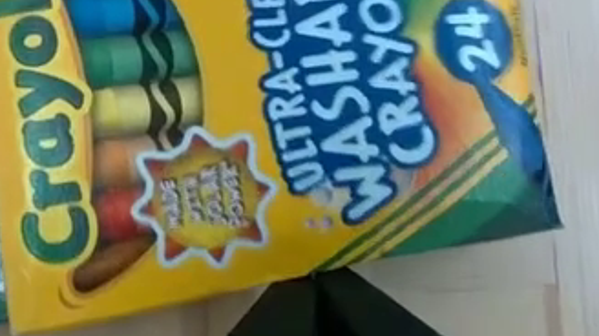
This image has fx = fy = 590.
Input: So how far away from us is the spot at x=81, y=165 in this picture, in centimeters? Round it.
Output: 9 cm
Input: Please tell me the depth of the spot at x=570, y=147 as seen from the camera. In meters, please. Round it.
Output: 0.15 m
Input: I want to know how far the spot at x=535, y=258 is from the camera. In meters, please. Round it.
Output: 0.14 m
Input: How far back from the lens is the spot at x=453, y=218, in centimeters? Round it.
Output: 11 cm
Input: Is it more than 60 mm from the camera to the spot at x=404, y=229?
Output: yes
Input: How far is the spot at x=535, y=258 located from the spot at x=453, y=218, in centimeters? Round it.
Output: 5 cm
